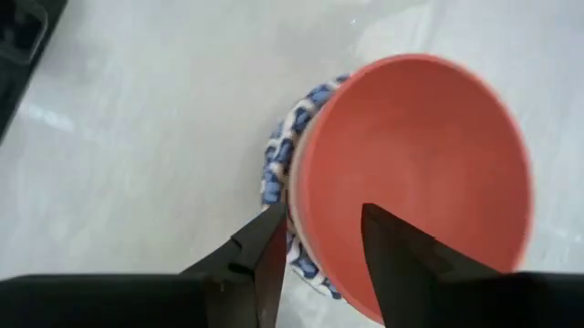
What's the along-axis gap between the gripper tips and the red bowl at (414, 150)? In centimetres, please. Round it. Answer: 14
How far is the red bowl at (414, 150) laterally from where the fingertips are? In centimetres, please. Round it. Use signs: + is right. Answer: 9
